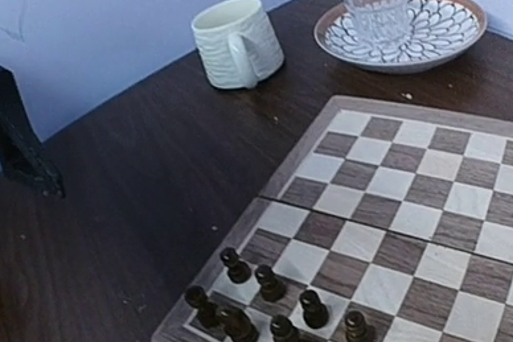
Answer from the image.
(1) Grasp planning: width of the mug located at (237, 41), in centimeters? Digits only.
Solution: 9.2
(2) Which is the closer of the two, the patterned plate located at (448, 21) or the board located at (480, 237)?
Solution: board
